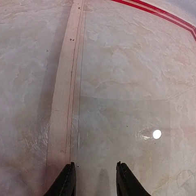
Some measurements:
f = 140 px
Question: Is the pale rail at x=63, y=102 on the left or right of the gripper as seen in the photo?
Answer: Pretty sure it's left.

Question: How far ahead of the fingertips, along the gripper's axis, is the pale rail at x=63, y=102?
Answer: Roughly 69 mm ahead of the tips.

